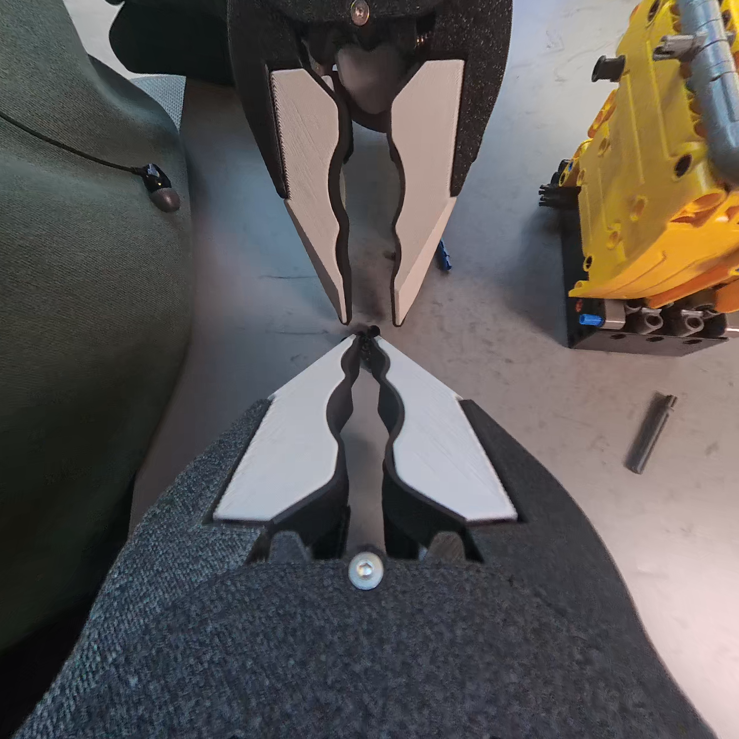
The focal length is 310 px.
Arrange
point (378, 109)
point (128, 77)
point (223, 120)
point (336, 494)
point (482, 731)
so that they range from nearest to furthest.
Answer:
point (482, 731)
point (336, 494)
point (378, 109)
point (223, 120)
point (128, 77)

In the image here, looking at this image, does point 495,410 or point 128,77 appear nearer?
point 495,410

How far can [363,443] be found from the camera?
0.535 ft

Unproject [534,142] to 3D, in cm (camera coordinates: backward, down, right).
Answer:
(-20.5, -15.0, 10.9)

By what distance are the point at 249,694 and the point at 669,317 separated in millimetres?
195

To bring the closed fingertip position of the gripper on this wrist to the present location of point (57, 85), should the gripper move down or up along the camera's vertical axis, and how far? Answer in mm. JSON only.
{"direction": "up", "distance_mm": 106}

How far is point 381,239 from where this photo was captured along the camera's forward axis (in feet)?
0.637

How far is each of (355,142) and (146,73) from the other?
0.193m

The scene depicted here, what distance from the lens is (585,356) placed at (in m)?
0.167

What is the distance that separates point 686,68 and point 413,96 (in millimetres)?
80

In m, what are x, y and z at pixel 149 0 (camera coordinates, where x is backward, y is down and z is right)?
(-0.225, -0.268, -0.160)

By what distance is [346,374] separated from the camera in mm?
108

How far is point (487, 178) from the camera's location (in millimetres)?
200

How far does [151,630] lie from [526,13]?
392 millimetres

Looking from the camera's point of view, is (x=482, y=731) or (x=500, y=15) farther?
(x=500, y=15)

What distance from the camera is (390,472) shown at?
7.3 centimetres

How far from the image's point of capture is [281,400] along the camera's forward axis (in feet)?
0.311

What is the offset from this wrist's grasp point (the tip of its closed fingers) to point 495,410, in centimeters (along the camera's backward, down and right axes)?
(-1.0, 3.6, 6.6)

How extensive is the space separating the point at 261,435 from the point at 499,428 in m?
0.065

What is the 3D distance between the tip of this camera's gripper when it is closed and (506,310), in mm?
84

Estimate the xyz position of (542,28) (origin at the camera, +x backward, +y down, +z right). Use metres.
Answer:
(-0.230, -0.253, 0.129)

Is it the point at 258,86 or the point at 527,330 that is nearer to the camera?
the point at 258,86

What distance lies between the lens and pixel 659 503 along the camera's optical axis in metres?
0.146

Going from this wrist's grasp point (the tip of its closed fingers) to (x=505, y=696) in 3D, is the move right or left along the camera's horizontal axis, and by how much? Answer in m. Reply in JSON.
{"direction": "right", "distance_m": 0.017}

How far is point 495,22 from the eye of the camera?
0.324ft

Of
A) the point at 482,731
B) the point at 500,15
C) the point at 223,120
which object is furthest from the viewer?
the point at 223,120

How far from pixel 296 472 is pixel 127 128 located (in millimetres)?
200
